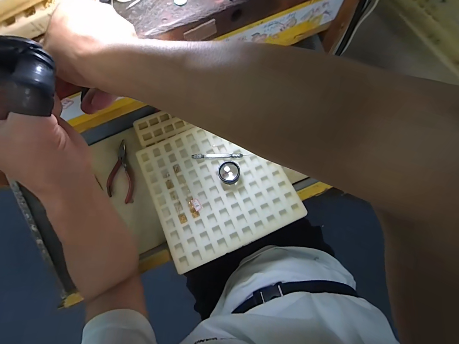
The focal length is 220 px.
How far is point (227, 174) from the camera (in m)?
0.407
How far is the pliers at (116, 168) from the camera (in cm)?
48.3
